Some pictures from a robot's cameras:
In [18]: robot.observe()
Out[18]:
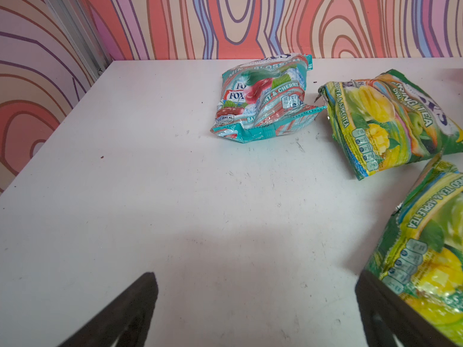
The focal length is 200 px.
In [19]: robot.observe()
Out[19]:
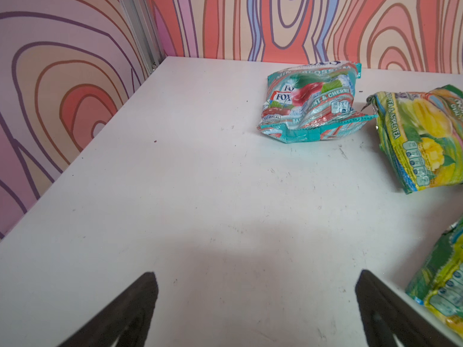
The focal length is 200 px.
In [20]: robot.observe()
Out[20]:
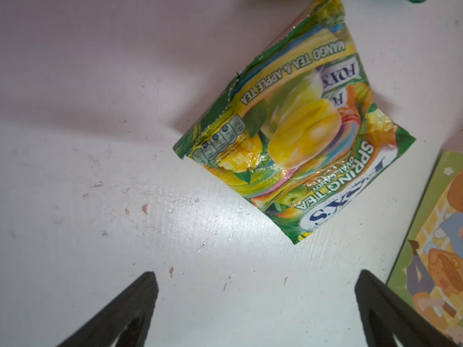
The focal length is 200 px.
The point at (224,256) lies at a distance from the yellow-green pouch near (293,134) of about 13 centimetres.
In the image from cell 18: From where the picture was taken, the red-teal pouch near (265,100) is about 22 centimetres away.
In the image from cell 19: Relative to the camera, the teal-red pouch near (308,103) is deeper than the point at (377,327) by 15 centimetres.
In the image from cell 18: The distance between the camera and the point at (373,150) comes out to 18 centimetres.
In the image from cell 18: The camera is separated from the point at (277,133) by 22 centimetres.
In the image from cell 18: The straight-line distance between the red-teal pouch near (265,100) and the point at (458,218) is 19 centimetres.
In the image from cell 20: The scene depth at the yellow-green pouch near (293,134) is 12 centimetres.
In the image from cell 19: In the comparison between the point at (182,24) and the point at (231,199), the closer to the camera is the point at (231,199).
